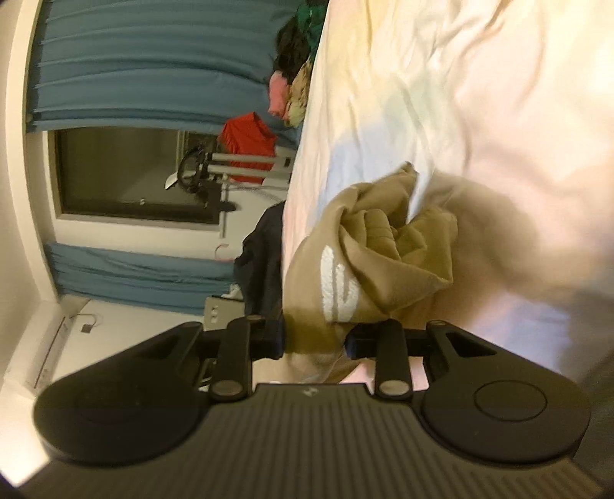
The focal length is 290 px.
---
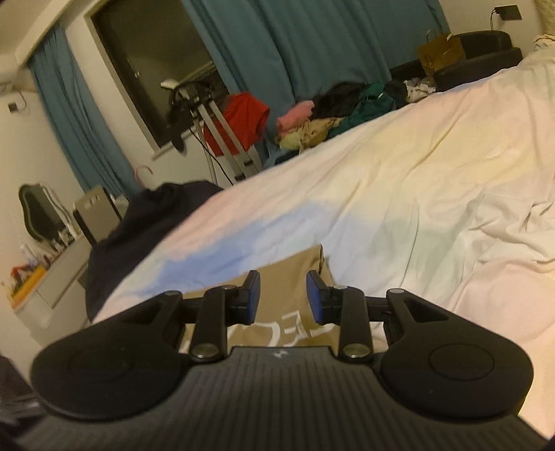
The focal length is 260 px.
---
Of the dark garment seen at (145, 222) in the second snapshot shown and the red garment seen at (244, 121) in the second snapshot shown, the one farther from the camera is the red garment.
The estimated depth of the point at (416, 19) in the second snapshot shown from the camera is 1.18 metres.
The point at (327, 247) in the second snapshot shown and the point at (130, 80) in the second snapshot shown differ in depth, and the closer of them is the point at (327, 247) in the second snapshot shown.
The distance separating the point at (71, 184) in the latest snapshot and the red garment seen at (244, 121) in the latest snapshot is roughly 1.50 metres.
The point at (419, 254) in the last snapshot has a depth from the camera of 0.26 metres.
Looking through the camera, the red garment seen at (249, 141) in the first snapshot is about 1.29 metres away.
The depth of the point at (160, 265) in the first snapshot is 1.88 metres.
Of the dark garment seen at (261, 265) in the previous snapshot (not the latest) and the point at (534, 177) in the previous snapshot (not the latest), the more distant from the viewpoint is the dark garment seen at (261, 265) in the previous snapshot (not the latest).
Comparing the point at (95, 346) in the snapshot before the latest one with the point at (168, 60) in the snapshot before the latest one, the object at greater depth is the point at (95, 346) in the snapshot before the latest one.
